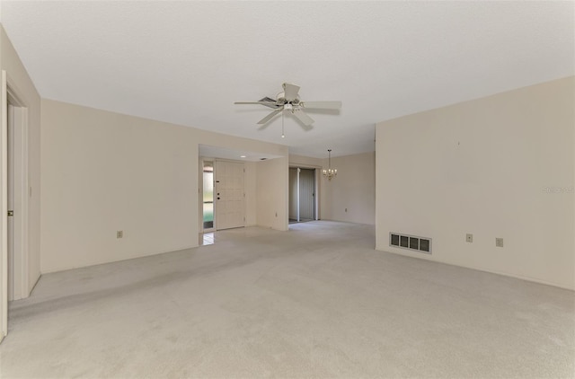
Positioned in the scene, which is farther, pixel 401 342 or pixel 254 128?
pixel 254 128

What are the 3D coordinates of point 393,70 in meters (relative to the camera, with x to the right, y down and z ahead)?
(1.12, -1.25, 2.48)

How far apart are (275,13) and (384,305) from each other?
2709mm

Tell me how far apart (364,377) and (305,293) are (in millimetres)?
1211

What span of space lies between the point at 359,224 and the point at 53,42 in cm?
788

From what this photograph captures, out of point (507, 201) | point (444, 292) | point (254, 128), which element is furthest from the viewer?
point (254, 128)

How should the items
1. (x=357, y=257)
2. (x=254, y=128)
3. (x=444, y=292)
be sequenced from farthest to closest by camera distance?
1. (x=254, y=128)
2. (x=357, y=257)
3. (x=444, y=292)

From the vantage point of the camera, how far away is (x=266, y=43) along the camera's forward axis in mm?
2006

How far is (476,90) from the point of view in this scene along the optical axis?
304 centimetres

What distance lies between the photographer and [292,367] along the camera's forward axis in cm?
153

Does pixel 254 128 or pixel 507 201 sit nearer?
pixel 507 201

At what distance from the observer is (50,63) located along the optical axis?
2.35m

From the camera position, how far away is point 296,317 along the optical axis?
2.13 metres

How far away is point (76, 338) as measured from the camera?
1826mm

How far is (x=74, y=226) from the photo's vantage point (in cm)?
343

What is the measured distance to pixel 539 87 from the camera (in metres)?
2.91

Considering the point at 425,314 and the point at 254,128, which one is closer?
the point at 425,314

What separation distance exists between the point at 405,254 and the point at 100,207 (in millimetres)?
5054

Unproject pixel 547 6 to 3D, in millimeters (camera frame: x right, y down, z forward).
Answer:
(1810, -1272, 1642)

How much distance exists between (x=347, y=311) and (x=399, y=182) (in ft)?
9.00

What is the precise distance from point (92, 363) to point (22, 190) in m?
2.12

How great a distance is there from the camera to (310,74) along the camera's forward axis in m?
2.53

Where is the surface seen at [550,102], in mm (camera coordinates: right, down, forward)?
(3176, -1048, 2852)
